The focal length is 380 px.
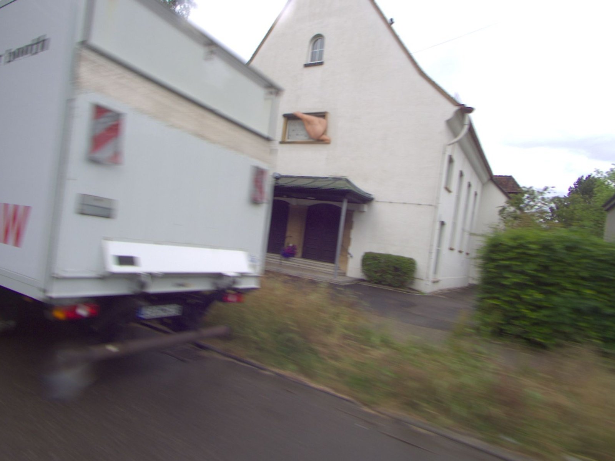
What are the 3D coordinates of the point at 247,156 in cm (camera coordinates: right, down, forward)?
(-71, -83, 446)

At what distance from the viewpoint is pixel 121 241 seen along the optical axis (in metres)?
3.12

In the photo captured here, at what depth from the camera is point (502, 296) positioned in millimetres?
7115

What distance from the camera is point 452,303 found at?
1234 cm

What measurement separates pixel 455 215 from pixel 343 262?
659 centimetres

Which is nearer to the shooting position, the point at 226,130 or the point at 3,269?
the point at 3,269

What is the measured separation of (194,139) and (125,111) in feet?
2.55

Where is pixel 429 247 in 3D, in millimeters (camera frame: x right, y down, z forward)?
(4379, 601, 13790)

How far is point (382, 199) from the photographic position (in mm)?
14648

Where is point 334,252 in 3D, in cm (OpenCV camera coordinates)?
(113, 92, 1592)

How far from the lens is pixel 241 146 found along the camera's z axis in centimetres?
435

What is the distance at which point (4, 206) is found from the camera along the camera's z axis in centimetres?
317

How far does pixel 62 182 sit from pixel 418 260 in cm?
1258

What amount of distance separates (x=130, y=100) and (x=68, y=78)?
441 mm

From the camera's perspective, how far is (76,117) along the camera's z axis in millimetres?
2739

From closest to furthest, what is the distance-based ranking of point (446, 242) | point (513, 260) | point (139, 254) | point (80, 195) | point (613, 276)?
1. point (80, 195)
2. point (139, 254)
3. point (613, 276)
4. point (513, 260)
5. point (446, 242)

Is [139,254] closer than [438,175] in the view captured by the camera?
Yes

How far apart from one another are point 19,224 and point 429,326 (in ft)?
23.2

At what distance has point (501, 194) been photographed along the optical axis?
923 inches

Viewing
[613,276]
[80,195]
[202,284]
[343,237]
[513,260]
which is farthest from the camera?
[343,237]

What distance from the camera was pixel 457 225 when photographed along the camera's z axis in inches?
715

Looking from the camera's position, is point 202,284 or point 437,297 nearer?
point 202,284

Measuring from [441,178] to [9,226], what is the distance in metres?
13.3
